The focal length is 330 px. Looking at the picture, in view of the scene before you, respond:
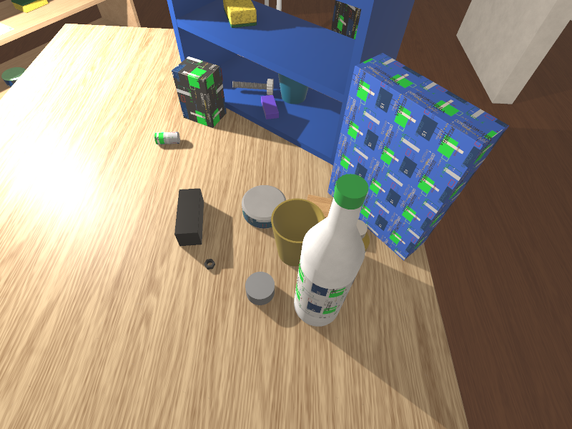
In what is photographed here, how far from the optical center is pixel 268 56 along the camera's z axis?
66.7 cm

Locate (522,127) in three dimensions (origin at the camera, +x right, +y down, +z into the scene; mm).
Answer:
(1286, -473, 1823)

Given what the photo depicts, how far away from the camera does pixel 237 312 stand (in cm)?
54.3

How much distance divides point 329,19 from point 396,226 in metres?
2.39

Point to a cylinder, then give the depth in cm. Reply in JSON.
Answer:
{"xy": [259, 288], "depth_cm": 54.0}

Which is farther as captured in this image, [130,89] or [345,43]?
[130,89]

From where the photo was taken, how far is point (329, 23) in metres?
2.43

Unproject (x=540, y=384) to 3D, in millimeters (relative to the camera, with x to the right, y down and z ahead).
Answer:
(817, 546, 1076)

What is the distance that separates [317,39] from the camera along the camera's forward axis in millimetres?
713

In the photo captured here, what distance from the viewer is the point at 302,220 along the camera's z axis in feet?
1.92

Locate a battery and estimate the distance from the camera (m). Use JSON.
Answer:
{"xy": [166, 138], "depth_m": 0.742}

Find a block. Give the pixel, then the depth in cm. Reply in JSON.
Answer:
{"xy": [269, 106], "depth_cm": 80.3}

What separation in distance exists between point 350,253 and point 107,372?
0.40m

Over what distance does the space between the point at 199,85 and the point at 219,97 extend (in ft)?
0.23

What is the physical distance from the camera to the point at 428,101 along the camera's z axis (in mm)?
426

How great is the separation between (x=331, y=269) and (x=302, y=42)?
534 millimetres

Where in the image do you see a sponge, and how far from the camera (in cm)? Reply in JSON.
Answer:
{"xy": [240, 13], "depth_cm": 70.9}

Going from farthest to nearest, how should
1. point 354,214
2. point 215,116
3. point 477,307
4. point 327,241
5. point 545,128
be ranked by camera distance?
1. point 545,128
2. point 477,307
3. point 215,116
4. point 327,241
5. point 354,214

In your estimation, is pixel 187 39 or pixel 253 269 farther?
pixel 187 39

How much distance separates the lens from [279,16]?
2.514ft

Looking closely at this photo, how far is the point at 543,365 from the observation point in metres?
1.11
